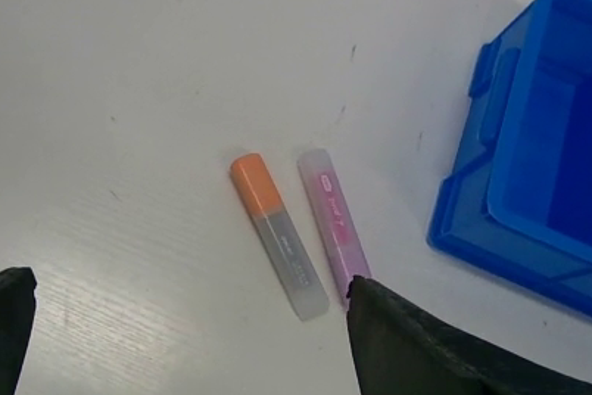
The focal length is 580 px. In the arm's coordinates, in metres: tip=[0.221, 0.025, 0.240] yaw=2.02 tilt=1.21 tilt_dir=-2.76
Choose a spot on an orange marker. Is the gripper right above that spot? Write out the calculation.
Orange marker: at (277, 232)
Where the gripper would land: (141, 360)
Offset right in the image ≈ 0.086 m
Offset up in the image ≈ 0.084 m
Image right, in the arm's axes = (cos(yaw), sin(yaw)) = (cos(2.02), sin(2.02)) = (-0.434, 0.901)
Image up, in the arm's axes = (-sin(yaw), cos(yaw)) = (-0.901, -0.434)
Move = offset right · image right + offset up · image up = 0.086 · (-0.434, 0.901) + 0.084 · (-0.901, -0.434) = (-0.113, 0.041) m
Goal = tip + move = (0.221, 0.025) + (-0.113, 0.041) = (0.108, 0.066) m
Distance to move = √((-0.113)² + 0.041²) = 0.120 m
Lined up (within 0.02 m)? 0.120 ≥ 0.02, so no
